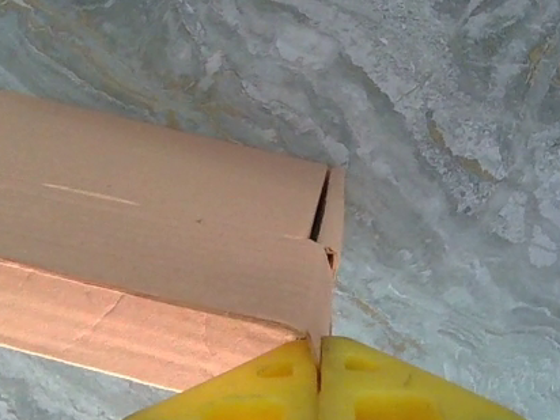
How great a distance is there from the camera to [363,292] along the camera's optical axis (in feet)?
0.727

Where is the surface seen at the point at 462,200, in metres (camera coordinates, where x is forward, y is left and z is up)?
(0.209, -0.073, 0.004)

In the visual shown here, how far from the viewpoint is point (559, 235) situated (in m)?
0.207

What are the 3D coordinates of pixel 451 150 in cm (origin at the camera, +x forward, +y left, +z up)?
(20.6, -6.8, 2.4)

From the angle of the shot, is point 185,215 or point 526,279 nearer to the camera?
point 185,215

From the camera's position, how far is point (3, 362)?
9.79 inches

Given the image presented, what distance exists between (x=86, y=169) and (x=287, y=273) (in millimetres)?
69

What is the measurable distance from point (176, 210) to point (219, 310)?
4.4 cm

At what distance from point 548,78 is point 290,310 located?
158 mm

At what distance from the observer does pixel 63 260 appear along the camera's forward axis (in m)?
0.098

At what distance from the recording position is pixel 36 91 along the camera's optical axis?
22.3cm

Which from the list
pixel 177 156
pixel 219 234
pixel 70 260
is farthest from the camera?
pixel 177 156

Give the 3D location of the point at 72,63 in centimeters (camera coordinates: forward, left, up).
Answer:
(21.9, 8.5, 6.1)

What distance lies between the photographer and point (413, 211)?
0.213m

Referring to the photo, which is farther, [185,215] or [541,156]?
[541,156]

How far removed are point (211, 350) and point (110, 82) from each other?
156 millimetres

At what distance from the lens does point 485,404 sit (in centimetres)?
6.9

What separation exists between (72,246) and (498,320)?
0.176 metres

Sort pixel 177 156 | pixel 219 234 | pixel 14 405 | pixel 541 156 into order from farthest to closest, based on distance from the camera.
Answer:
pixel 14 405 > pixel 541 156 > pixel 177 156 > pixel 219 234

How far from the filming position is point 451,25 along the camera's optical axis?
0.646 feet

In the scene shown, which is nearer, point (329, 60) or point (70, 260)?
point (70, 260)

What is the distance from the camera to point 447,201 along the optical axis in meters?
0.210

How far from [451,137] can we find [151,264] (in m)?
0.143
